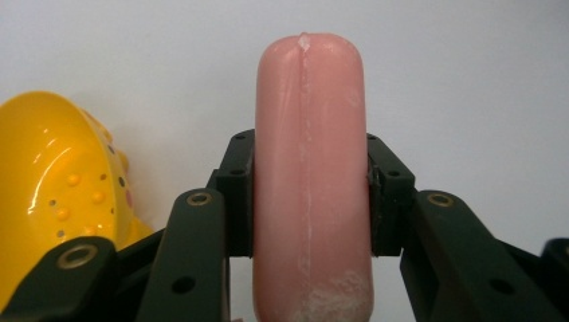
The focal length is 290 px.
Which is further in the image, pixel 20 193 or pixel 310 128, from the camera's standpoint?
pixel 20 193

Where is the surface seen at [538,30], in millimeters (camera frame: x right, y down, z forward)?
(222, -115, 253)

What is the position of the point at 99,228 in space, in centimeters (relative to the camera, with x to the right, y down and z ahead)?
(-10.9, 4.0, 17.1)

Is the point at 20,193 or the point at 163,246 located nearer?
the point at 163,246

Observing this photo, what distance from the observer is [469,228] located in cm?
6.5

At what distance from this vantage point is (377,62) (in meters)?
0.241

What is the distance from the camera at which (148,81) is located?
23.3cm

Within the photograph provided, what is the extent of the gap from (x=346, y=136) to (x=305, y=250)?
0.034 metres

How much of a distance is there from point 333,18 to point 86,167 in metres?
0.227

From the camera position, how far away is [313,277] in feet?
0.246

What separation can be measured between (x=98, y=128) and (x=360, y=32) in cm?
21.4

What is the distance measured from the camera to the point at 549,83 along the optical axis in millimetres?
235

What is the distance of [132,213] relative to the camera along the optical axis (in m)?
0.157

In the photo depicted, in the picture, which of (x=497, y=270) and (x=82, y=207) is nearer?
(x=497, y=270)

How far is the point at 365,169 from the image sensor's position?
0.087 meters

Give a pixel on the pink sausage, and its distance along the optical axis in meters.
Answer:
(309, 181), 0.079 meters

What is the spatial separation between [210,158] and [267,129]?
0.134 meters

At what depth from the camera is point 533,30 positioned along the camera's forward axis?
0.831ft
